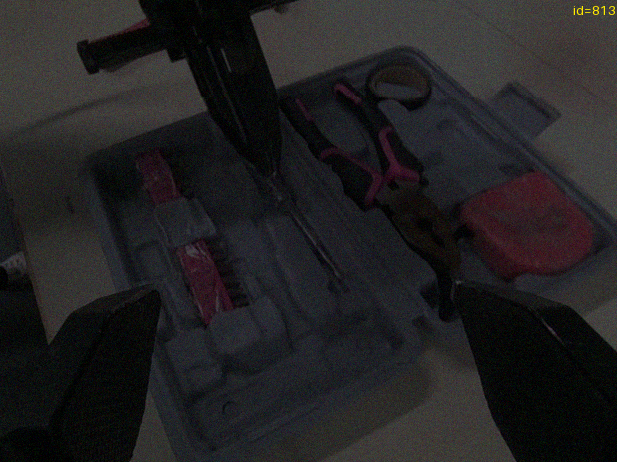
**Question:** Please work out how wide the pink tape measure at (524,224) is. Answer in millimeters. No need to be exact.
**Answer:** 58 mm

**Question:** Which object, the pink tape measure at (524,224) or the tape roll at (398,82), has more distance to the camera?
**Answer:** The tape roll

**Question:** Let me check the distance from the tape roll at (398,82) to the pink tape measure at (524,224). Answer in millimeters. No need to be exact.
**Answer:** 138 mm

